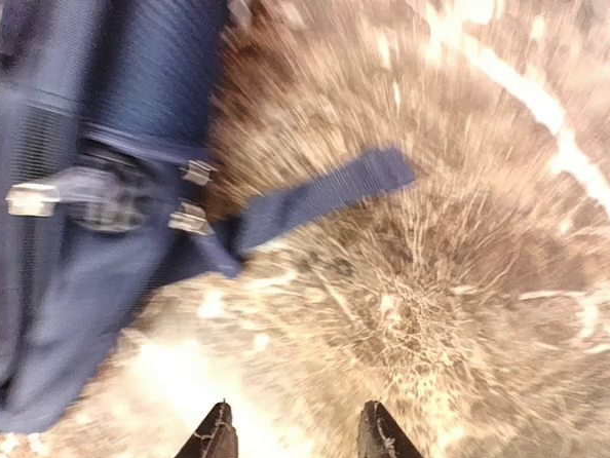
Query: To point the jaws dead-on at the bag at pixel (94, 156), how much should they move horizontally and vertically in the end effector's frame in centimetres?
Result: left 7.7, then up 6.8
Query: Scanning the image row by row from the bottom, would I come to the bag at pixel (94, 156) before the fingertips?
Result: no
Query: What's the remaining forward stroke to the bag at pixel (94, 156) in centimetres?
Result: 5.7
